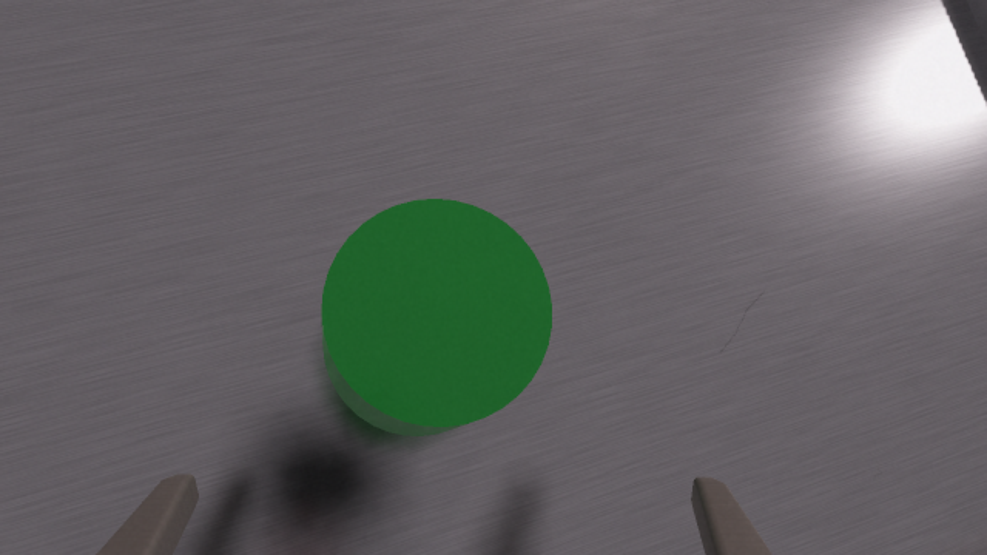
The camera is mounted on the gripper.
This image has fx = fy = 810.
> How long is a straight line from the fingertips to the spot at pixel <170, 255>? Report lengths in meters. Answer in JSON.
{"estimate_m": 0.079}
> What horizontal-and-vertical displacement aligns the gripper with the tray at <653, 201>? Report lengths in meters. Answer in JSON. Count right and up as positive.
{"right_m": 0.042, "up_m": 0.011}
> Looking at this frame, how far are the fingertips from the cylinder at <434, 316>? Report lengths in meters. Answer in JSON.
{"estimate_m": 0.029}
